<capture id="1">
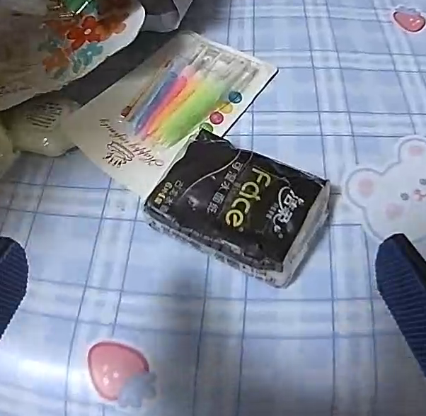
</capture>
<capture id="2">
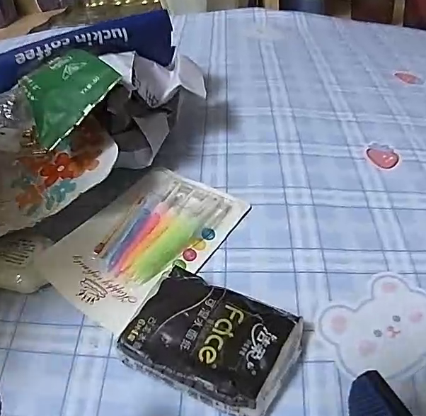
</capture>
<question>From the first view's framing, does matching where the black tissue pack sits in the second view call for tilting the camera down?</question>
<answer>no</answer>
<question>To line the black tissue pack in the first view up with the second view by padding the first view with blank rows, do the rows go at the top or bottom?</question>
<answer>top</answer>
